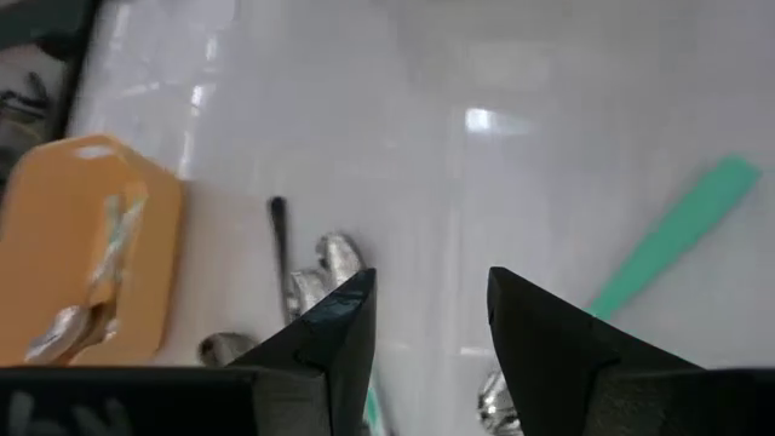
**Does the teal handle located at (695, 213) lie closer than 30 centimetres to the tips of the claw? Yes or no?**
yes

